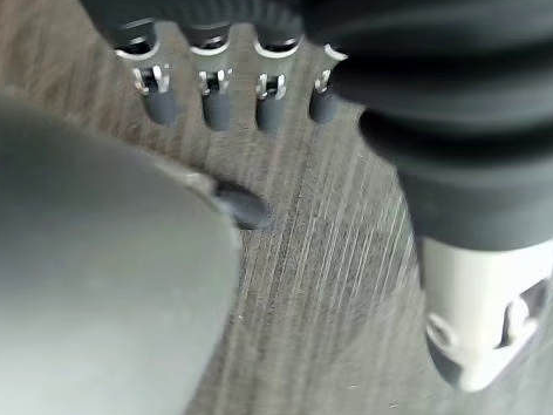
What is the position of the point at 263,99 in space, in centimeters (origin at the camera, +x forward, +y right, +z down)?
(21.8, -0.8, -6.4)

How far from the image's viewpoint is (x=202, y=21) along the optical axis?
0.333 ft

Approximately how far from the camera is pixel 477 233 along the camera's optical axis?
2.46 inches

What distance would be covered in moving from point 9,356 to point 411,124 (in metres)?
0.126

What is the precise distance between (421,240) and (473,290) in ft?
0.043

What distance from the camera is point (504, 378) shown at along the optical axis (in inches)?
28.38

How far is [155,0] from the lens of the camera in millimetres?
92

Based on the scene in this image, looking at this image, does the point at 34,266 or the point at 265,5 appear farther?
the point at 34,266

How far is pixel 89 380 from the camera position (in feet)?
0.435

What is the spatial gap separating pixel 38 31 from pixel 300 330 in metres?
0.641

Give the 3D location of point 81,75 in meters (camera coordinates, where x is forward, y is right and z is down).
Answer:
(0.575, -0.303, -0.205)

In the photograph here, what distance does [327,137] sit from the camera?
0.621m

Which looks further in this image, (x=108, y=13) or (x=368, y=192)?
(x=368, y=192)

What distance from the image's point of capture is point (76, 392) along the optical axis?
0.419 feet

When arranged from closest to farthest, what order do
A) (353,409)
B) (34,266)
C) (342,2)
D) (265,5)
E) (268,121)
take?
1. (342,2)
2. (265,5)
3. (34,266)
4. (268,121)
5. (353,409)

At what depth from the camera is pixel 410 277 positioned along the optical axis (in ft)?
2.199

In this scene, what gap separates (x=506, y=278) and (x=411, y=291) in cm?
66.0

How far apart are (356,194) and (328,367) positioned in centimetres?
32.2

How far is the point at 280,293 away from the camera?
2.104 feet

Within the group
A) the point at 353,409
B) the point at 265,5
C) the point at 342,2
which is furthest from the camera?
the point at 353,409

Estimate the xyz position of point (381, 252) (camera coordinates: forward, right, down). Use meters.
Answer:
(0.657, 0.188, 0.081)

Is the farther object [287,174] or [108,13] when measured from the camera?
[287,174]

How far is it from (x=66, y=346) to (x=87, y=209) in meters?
0.052
